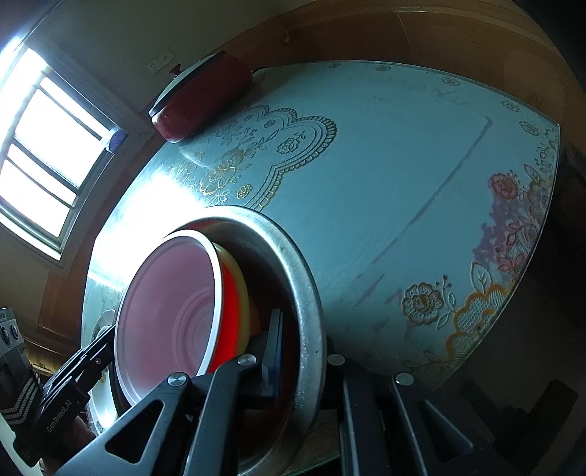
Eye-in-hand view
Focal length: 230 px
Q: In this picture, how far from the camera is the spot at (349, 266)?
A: It's about 15.6 cm away.
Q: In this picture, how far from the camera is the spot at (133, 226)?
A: It's about 44.4 cm away.
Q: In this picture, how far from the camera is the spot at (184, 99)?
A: It's about 42.0 cm away.
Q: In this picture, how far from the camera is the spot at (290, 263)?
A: It's about 9.4 cm away.
